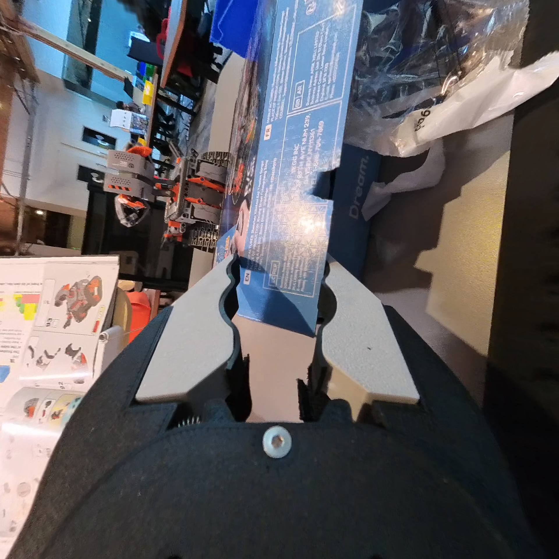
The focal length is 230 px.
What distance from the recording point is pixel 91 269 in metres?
0.35

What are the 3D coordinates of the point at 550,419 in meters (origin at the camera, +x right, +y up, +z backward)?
(0.119, -0.061, -0.103)

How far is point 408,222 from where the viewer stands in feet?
0.60

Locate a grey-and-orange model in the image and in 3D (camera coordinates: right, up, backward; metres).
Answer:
[181, 190], at (-0.138, 0.125, -0.330)

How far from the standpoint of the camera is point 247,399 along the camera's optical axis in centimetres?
32.7

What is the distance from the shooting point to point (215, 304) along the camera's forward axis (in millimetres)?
92

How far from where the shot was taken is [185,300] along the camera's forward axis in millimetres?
95

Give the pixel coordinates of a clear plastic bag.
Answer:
(438, 57)

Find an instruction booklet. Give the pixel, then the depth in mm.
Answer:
(57, 317), 342 mm

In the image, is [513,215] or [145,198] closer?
[513,215]

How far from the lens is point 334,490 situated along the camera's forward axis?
1.68 inches

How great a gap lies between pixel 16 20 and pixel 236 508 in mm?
8063

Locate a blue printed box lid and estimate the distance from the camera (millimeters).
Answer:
[297, 169], 125 millimeters

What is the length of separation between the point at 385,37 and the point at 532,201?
0.15 meters

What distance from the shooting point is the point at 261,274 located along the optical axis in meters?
0.14

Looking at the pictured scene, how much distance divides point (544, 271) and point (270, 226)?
0.13 m

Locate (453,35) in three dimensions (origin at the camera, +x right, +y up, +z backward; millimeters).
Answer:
(110, 154, -149)

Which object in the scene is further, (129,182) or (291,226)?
(129,182)

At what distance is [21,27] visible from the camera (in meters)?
4.41

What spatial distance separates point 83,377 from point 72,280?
14.3 centimetres

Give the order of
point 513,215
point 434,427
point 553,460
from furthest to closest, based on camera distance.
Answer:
1. point 513,215
2. point 553,460
3. point 434,427
